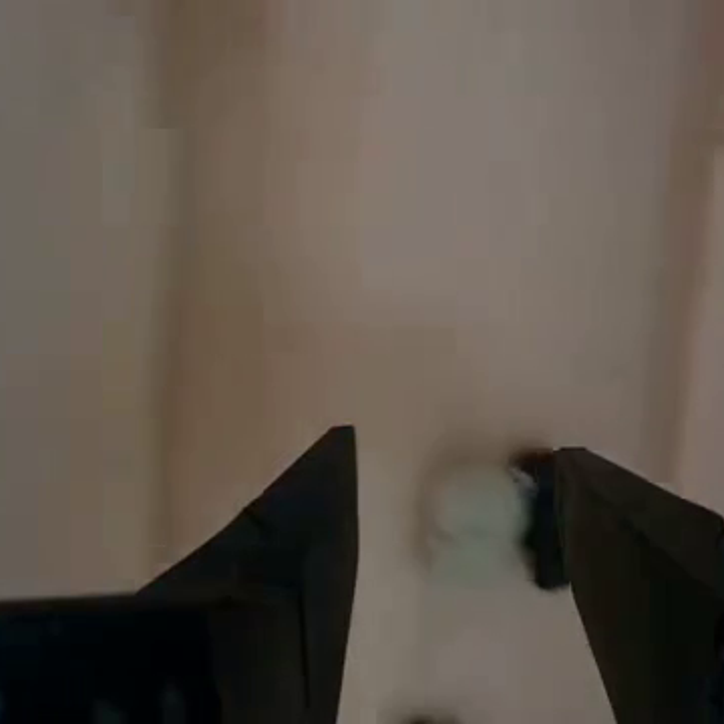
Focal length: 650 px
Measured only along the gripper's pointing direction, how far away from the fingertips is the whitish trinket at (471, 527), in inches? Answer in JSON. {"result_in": 1.9}
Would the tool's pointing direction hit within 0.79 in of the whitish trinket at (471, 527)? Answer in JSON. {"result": false}
